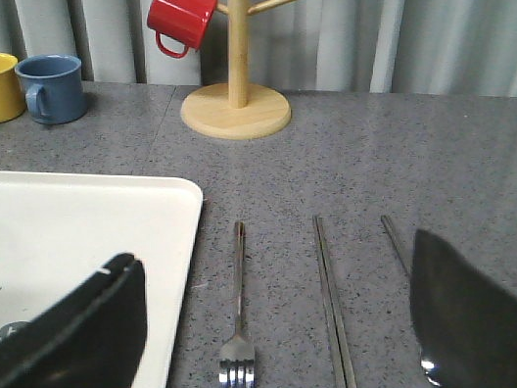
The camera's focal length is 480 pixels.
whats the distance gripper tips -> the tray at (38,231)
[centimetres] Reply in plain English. Straight-line range from the fingertips to the tray at (38,231): 39.2 centimetres.
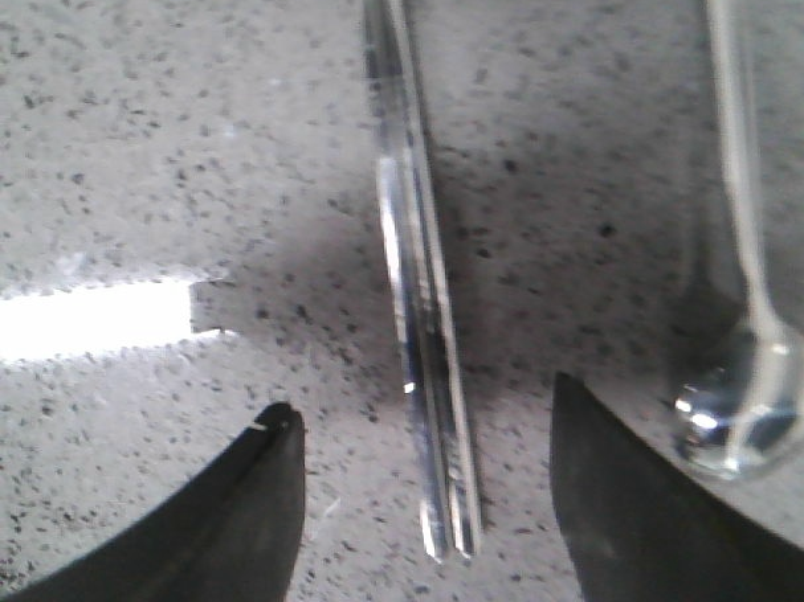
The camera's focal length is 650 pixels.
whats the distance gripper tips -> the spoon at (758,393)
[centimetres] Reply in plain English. Straight-line range from the fingertips to the spoon at (758,393): 9.4 centimetres.
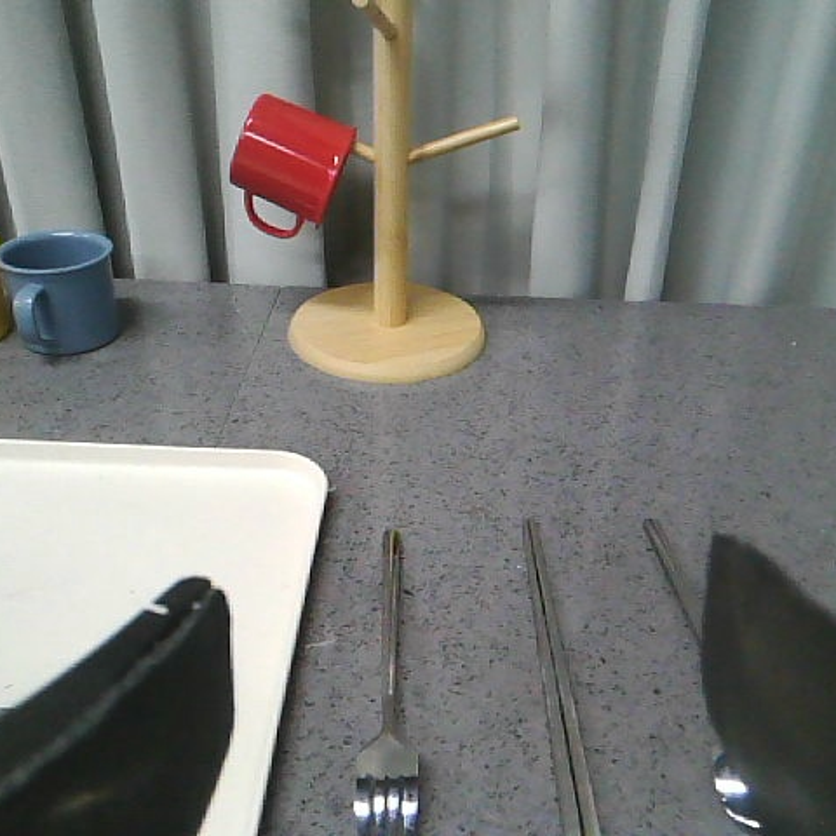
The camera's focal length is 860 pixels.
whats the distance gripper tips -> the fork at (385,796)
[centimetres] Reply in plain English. Straight-line range from the fingertips to the fork at (385,796): 24.5 centimetres.
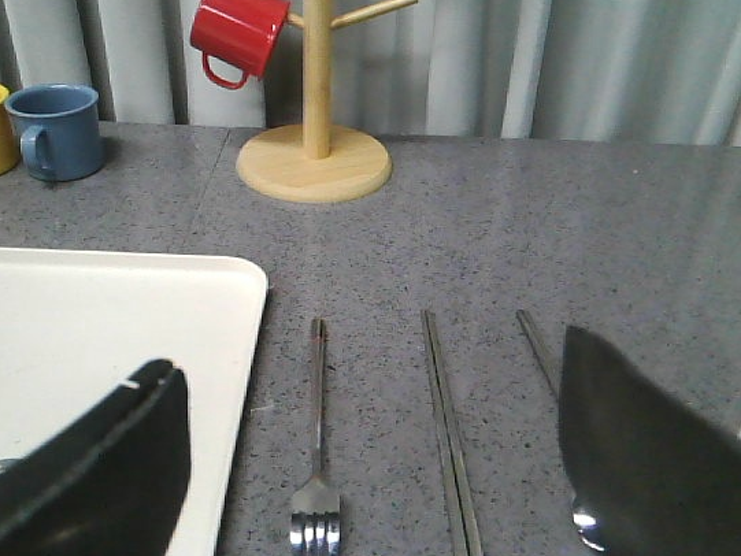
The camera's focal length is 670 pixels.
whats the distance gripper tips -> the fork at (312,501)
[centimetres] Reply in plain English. Straight-line range from the fingertips to the fork at (312,501): 25.7 centimetres.
